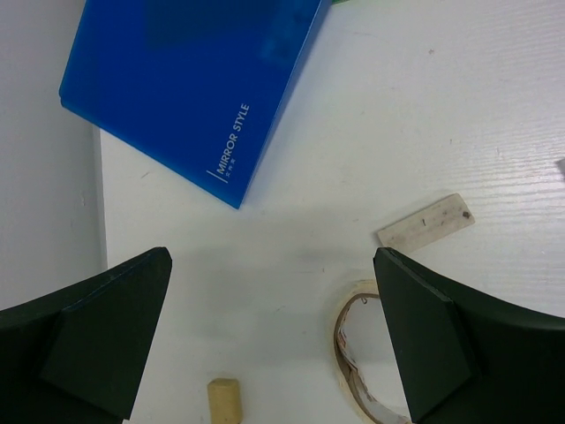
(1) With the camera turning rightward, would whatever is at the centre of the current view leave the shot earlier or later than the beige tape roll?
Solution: earlier
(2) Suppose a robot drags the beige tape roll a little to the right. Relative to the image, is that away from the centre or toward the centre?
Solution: away from the centre
